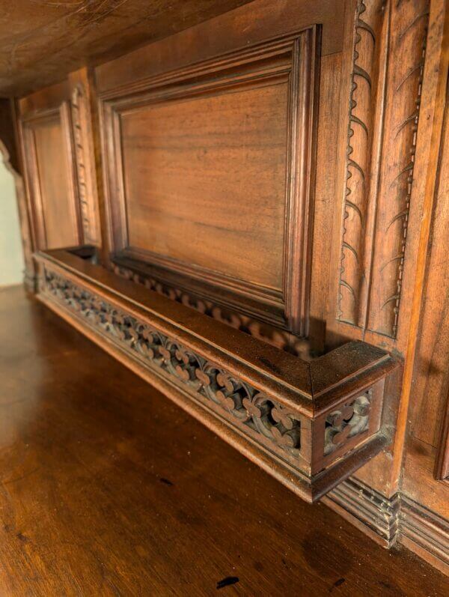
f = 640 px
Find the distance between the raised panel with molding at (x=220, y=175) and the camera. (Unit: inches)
31.4 inches
